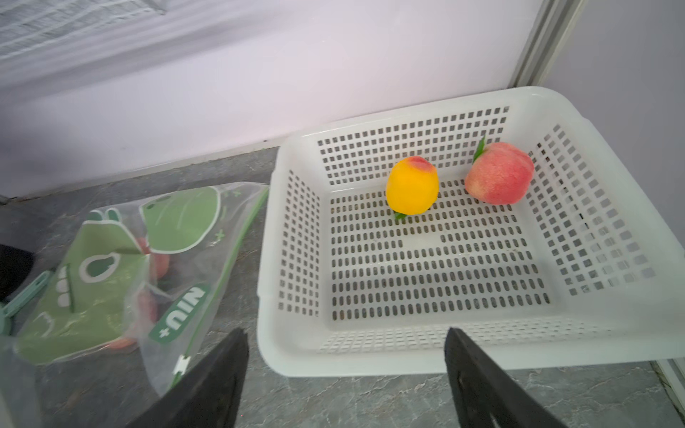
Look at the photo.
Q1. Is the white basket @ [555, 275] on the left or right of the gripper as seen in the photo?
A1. Looks like right.

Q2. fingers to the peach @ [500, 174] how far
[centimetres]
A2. Approximately 27.6 cm.

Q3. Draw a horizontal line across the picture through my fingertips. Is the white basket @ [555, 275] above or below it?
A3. The white basket @ [555, 275] appears above the fingertips in the picture.

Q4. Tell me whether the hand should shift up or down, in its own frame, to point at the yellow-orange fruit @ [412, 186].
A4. You'd move down.

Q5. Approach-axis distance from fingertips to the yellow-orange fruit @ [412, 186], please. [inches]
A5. About 8.6 in, forward only.

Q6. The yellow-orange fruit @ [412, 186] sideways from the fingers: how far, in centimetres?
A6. 8.3 cm right, more or less.

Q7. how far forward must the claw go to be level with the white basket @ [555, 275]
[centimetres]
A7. 15.7 cm from the fingertips.

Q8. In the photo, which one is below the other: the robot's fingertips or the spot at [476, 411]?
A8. The spot at [476, 411] appears below the robot's fingertips in the photo.

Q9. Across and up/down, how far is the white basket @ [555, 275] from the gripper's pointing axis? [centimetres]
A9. You'd move 24.5 cm right and 10.3 cm down.

